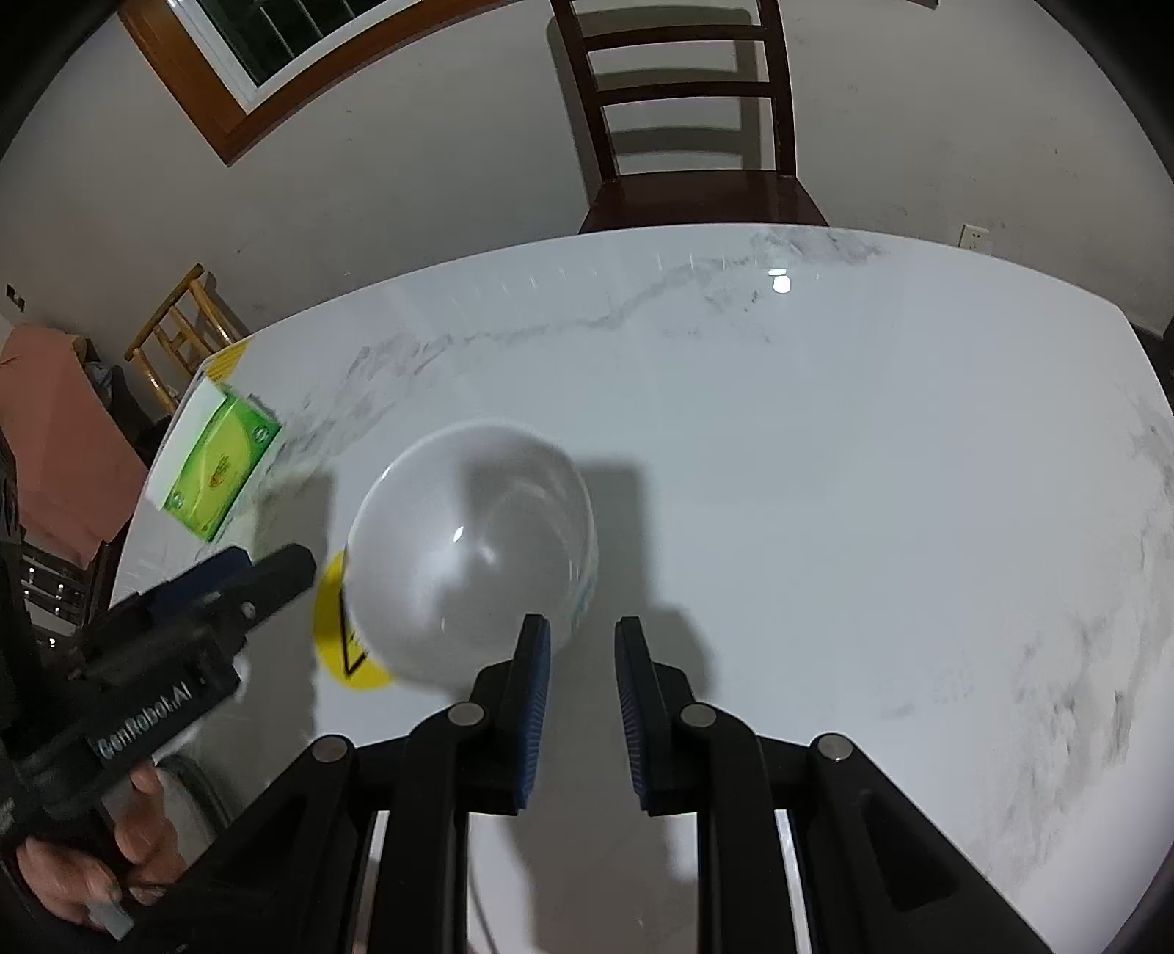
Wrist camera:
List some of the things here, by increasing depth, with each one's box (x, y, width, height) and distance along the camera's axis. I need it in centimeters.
white bowl: [343, 422, 254, 266]; 21.6 cm
yellow round sticker: [313, 552, 80, 139]; 24.0 cm
green tissue pack: [145, 378, 135, 163]; 29.9 cm
dark wooden chair: [552, 0, 275, 233]; 53.4 cm

